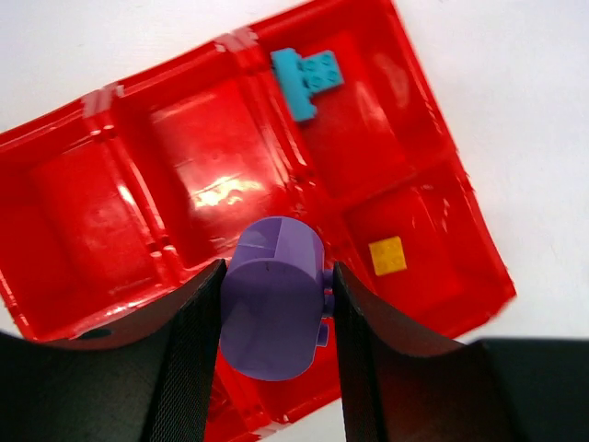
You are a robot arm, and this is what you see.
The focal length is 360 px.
Find the depth of the spot at (35, 120).
[A] 30 cm
[B] 60 cm
Answer: [A]
What's the straight distance from the purple lego at (273, 298) over to the spot at (565, 197)?
[A] 83 cm
[B] 40 cm
[C] 355 cm
[D] 171 cm
Answer: [B]
Tell me how far into the scene the tray at (84, 212) sits, measured from the camera.
[A] 19 cm
[B] 34 cm
Answer: [B]
How far from the camera would you say the purple lego at (273, 298) is?
[A] 23 cm
[B] 13 cm
Answer: [B]
